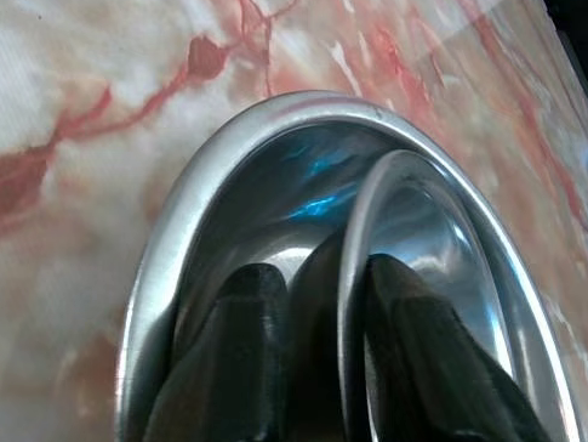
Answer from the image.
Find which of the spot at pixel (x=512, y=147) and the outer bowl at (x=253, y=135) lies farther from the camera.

spot at pixel (x=512, y=147)

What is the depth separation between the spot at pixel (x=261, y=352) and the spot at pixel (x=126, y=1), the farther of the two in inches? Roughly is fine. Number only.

4

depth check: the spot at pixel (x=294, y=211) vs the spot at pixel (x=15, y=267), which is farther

spot at pixel (x=294, y=211)

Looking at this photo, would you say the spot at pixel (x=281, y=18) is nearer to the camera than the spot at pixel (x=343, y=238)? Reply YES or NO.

NO.

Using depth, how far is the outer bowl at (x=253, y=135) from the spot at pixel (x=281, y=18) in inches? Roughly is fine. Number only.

5

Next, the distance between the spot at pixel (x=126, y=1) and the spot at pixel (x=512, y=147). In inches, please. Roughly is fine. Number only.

13

